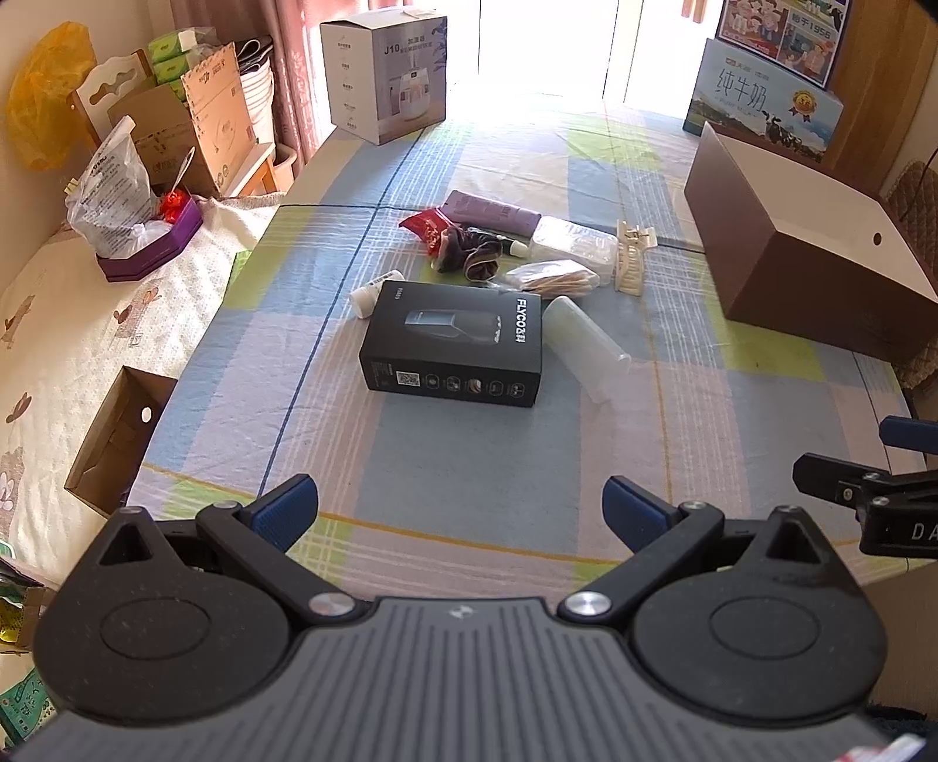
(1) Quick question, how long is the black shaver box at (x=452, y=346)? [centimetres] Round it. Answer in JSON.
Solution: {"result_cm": 13}
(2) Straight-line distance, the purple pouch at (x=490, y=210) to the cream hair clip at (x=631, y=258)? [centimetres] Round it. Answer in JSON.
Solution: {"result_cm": 16}
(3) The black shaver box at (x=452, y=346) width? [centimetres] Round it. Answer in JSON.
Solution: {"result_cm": 9}
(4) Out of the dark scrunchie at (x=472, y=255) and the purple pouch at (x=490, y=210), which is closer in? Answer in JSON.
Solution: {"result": "dark scrunchie"}
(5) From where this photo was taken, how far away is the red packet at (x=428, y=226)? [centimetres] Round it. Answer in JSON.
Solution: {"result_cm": 42}
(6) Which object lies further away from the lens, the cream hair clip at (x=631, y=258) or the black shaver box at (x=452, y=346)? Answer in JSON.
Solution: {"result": "cream hair clip"}
